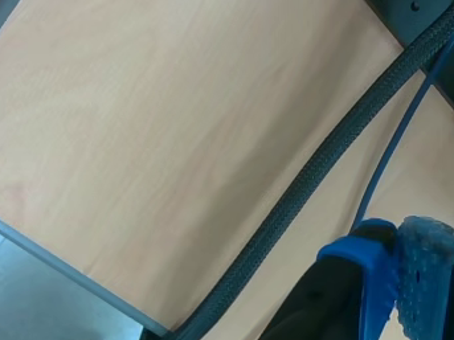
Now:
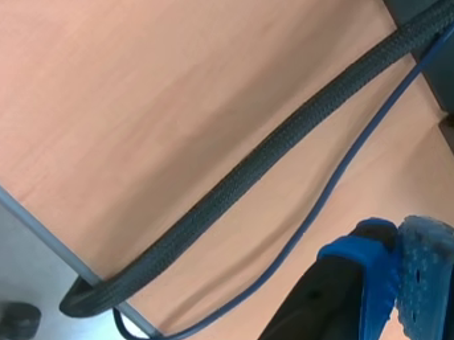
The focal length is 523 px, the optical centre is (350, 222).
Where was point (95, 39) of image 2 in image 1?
[127, 115]
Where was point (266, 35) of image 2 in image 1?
[280, 79]
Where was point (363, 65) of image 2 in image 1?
[376, 92]
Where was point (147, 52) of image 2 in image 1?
[175, 117]
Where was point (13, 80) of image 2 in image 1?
[62, 167]
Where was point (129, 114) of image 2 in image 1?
[168, 177]
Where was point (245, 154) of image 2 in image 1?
[279, 192]
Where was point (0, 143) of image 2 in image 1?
[60, 225]
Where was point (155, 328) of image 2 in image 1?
out of view
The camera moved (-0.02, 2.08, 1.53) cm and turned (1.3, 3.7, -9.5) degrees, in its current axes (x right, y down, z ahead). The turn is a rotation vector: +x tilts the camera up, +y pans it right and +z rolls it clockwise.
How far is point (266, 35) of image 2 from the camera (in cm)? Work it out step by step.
Match in image 1: (280, 79)
Lens distortion: small
Corrected for the turn = (280, 79) rotated by (-1.3, -3.7, 9.5) degrees = (270, 78)
Parallax in y = 78 - 35 = 43 px
Pixels from centre = 78 - 222 = -144 px
Depth = (focal length * move down - pixels from centre * move ahead) / parallax = (523 * 2.08 - (-144) * 1.53) / 43 = (1087.84 - (-220.32)) / 43 = 1308.16 / 43 = 30.4 cm
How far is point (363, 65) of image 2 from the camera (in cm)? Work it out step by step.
Match in image 1: (376, 92)
Lens distortion: small
Corrected for the turn = (376, 92) rotated by (-1.3, -3.7, 9.5) degrees = (362, 108)
Parallax in y = 108 - 65 = 43 px
Pixels from centre = 108 - 222 = -114 px
Depth = (focal length * move down - pixels from centre * move ahead) / parallax = (523 * 2.08 - (-114) * 1.53) / 43 = (1087.84 - (-174.42)) / 43 = 1262.26 / 43 = 29.4 cm
